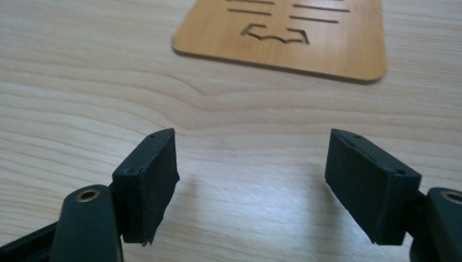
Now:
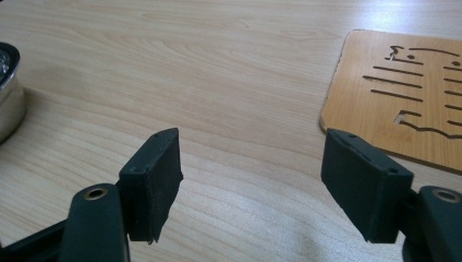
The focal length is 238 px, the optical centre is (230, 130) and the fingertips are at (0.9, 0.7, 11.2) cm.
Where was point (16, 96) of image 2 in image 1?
out of view
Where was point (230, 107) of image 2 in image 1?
[88, 39]
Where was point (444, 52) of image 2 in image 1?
out of view
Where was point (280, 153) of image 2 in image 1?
[128, 74]
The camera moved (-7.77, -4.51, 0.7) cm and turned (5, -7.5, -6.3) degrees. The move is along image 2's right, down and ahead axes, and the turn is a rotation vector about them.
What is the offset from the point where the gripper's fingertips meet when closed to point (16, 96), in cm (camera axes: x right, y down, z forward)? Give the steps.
In image 1: out of view, so can't triangulate
Depth by eye ≈ 19.9 cm
Right of the camera ≈ -18.1 cm
Down from the camera ≈ -2.9 cm
From the fingertips = (right, down, depth) - fingertips = (-18.1, -2.9, 19.9) - (0.9, 0.7, 11.2) = (-19.0, -3.6, 8.7) cm
Would closing now pinch that exact spot? no
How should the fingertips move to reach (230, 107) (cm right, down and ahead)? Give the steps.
In image 1: (88, 39)
Lens distortion: small
Corrected for the turn = (88, 39) rotated by (-5, 7.5, 6.3) degrees = (139, 55)
Parallax in x = 139 - 230 = -91 px
Pixels from centre = 139 - 230 = -91 px
Depth = (focal length × move right - pixels from centre × move ahead) / parallax = (238 × (-7.77) - (-91) × 0.7) / (-91) = (-1849.26 - (-63.7)) / (-91) = -1785.56 / (-91) = 19.6 cm
Right of the camera = (x - centre x) × depth / focal length = (230 - 230) × 19.6 / 238 = 0.0 cm
Down from the camera = (y - centre y) × depth / focal length = (107 - 130) × 19.6 / 238 = -1.9 cm
From the fingertips = (right, down, depth) - fingertips = (0.0, -1.9, 19.6) - (0.9, 0.7, 11.2) = (-0.9, -2.6, 8.4) cm
Would closing now pinch that exact spot? no
